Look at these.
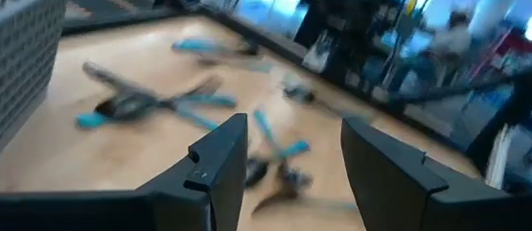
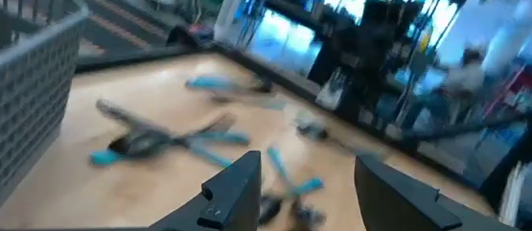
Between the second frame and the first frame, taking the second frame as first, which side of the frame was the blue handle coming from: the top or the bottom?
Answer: the bottom
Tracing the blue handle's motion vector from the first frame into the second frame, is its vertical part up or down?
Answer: down
